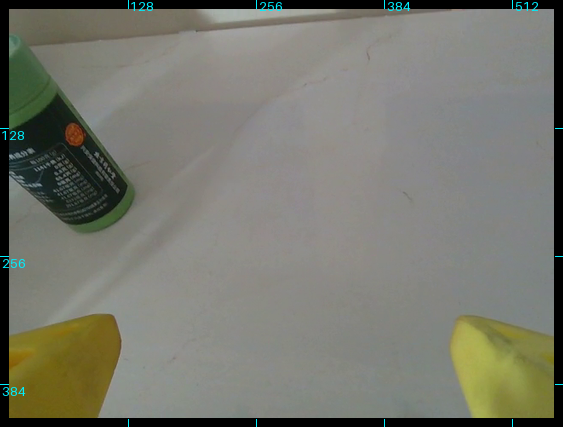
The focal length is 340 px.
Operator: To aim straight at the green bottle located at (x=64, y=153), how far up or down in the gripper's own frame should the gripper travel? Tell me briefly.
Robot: Target offset 2 centimetres up.
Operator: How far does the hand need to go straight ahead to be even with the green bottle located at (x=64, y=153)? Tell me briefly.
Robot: Roughly 11 centimetres.
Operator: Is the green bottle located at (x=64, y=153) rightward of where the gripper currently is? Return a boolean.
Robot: false
